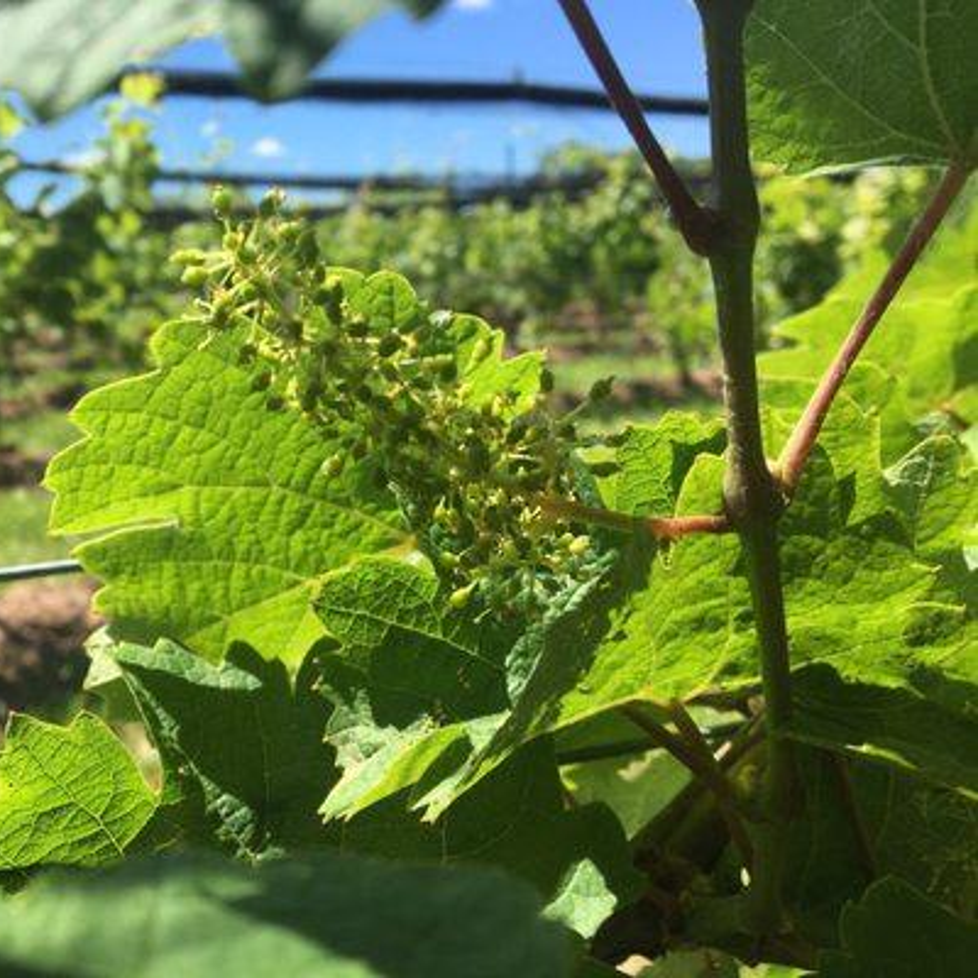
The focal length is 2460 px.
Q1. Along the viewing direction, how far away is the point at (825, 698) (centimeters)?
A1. 60.2 cm

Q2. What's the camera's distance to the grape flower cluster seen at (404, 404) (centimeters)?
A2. 58.8 cm

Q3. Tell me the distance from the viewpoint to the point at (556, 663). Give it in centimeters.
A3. 56.1 cm

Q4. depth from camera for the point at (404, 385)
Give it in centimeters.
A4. 57.1 cm

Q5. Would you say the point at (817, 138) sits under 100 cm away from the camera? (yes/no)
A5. yes

